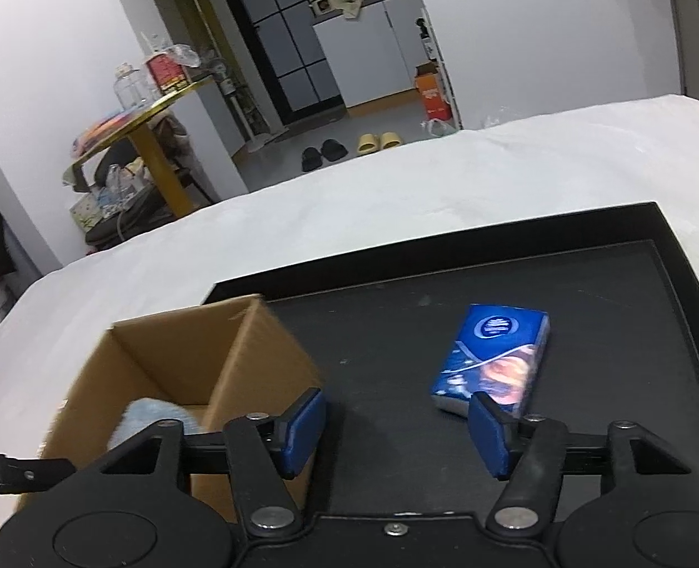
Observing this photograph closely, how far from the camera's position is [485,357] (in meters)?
0.219

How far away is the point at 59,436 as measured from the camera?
209 millimetres

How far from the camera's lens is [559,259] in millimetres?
274

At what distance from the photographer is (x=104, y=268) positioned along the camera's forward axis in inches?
30.74

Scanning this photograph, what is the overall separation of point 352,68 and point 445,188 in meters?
2.264

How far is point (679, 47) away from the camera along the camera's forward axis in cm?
91.9

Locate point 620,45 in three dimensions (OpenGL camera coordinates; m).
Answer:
(0.888, 0.831, -1.012)

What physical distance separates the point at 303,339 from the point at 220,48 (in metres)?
3.196

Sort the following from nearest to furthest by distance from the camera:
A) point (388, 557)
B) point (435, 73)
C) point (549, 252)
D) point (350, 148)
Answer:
point (388, 557), point (549, 252), point (435, 73), point (350, 148)

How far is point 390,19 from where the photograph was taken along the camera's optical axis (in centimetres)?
207.7

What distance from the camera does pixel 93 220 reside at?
1.462 meters

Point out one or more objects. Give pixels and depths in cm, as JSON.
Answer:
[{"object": "box", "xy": [190, 343], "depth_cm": 26.1}, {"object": "tissue pack", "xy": [493, 357], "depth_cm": 21.6}]

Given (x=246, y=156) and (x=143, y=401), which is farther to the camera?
(x=246, y=156)

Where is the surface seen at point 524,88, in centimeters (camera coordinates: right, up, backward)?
(58.2, 68.0, -121.9)

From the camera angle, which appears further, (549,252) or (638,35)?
(638,35)

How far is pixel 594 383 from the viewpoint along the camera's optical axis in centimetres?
19.6

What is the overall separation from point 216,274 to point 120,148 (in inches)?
54.89

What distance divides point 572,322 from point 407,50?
7.973ft
